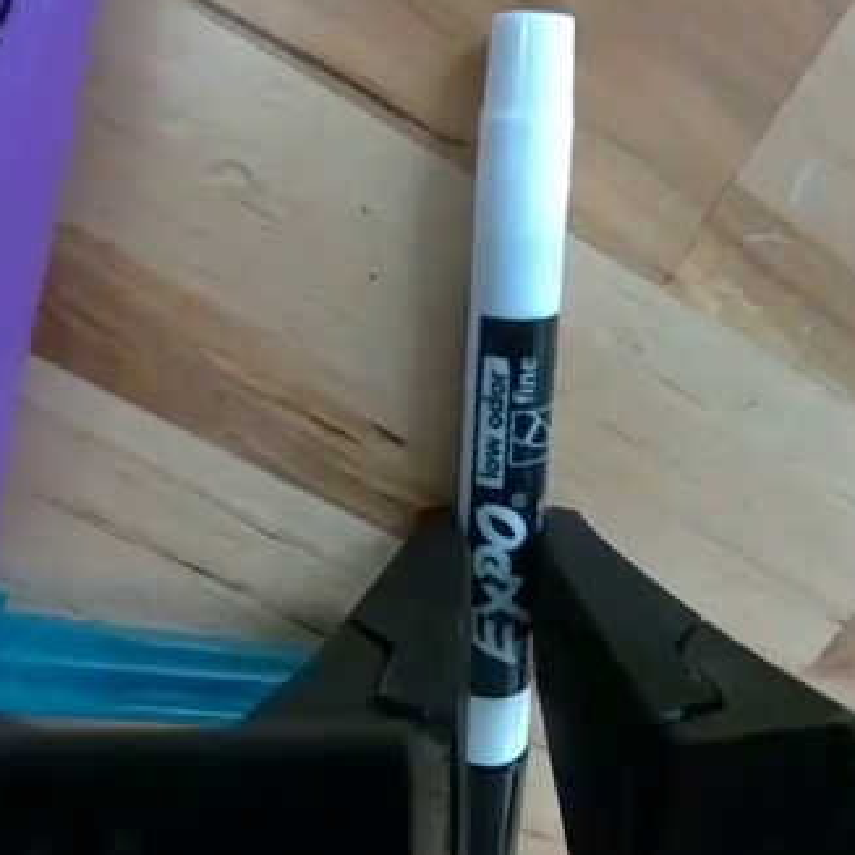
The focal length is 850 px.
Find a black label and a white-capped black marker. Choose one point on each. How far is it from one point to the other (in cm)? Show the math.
Black label: at (516, 343), depth ≈ 8.8 cm
White-capped black marker: at (526, 126), depth ≈ 8.3 cm
Difference in the image plane ≈ 2.1 cm
Depth difference = 8.8 − 8.3 = 0.5 cm
Straight-line distance = √(difference in the image plane² + depth difference²) = √(2.1² + 0.5²) = 2.2 cm
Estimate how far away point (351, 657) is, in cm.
6.9
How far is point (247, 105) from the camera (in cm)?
8.9
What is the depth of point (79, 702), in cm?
10.2
